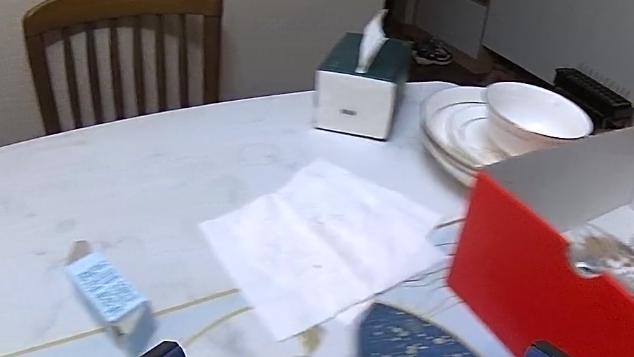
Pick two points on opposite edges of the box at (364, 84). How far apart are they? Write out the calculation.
True span ≈ 9.4 cm
Edges: (316, 76), (402, 92)
Span in pixels = √((402 − 316)² + (92 − 76)²) = 87 px
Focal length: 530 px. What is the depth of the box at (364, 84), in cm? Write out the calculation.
Depth = focal length × true span / span in pixels = 530 × 9.4 / 87 = 57.3 cm
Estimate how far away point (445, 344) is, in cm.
36.9
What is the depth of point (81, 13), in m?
0.950
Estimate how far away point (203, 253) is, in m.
0.414
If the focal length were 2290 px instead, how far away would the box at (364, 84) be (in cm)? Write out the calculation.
Depth = focal length × true span / span in pixels = 2290 × 9.4 / 87 = 247.4 cm
